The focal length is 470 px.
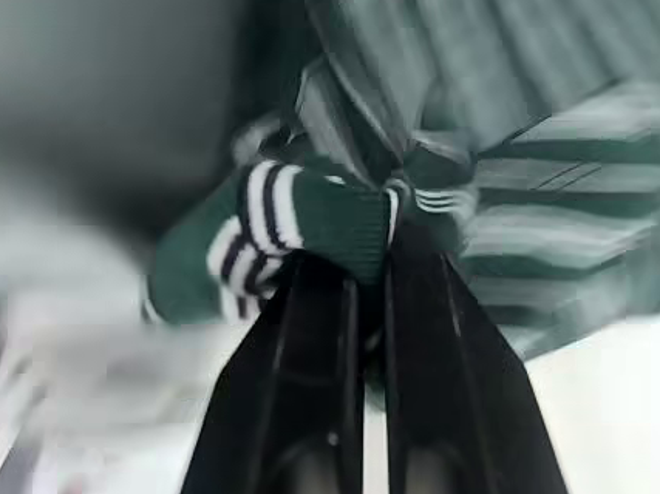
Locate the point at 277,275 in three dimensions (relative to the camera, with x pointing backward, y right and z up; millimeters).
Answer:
(-77, -8, -5)

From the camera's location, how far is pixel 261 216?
0.247 feet

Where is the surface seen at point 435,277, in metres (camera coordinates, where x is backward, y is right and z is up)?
(-0.069, 0.016, -0.004)

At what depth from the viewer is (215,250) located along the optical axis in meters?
0.08

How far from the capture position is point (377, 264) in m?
0.07

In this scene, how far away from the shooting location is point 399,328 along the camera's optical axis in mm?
63

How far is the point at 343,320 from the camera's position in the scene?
0.211 feet

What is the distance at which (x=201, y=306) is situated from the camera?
84 mm

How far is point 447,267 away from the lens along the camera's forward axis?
7.2 cm

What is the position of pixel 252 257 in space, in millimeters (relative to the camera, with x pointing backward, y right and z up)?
(-76, -12, -2)

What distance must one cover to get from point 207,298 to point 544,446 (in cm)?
5.6

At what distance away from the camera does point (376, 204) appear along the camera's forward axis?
7.3 cm

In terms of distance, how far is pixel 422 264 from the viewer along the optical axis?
2.80 inches
